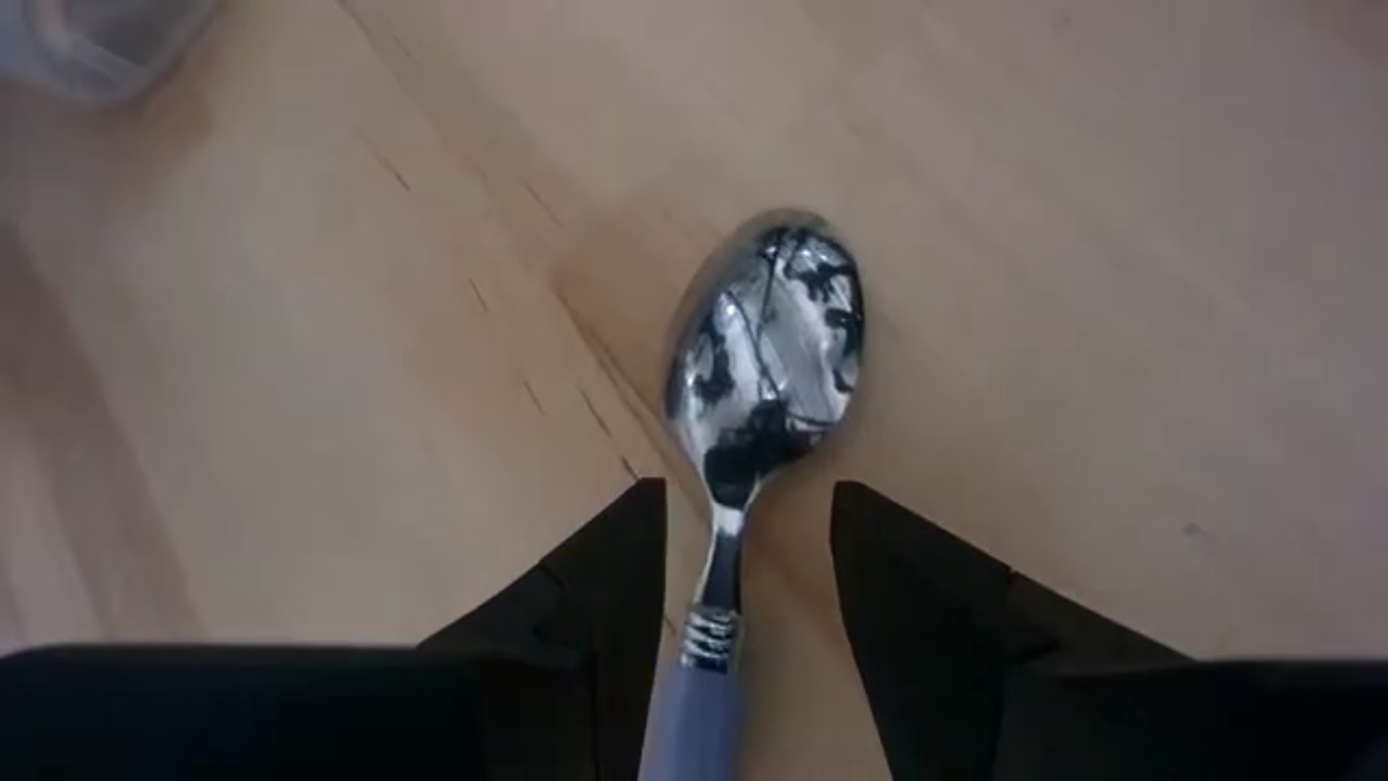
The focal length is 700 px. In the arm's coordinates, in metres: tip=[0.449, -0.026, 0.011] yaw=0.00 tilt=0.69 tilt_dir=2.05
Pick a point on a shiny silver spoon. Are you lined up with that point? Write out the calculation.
Shiny silver spoon: pixel (747, 424)
Spot straight below the gripper: (779, 522)
Error right in the image ≈ -0.002 m
Error up in the image ≈ 0.015 m
Image right, in the arm's axes = (cos(yaw), sin(yaw)) = (cos(0.00), sin(0.00)) = (1.000, 0.000)
Image up, in the arm's axes = (-sin(yaw), cos(yaw)) = (0.000, 1.000)
Move = error right * image right + error up * image up = -0.002 * (1.000, 0.000) + 0.015 * (0.000, 1.000) = (-0.002, 0.015) m
Goal = tip + move = (0.449, -0.026) + (-0.002, 0.015) = (0.447, -0.011) m
Distance to move = sqrt((-0.002)^2 + 0.015^2) = 0.015 m
Lined up (within 0.02 m)? 0.015 < 0.02, so yes
